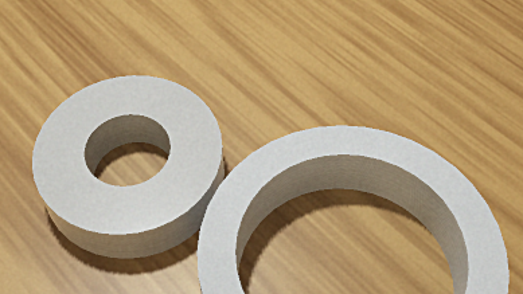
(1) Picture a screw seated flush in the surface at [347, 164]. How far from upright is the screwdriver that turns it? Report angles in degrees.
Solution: 90
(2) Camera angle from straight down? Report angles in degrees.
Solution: 34
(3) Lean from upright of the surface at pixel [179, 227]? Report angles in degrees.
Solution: 0
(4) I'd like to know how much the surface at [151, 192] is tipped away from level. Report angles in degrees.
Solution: 0
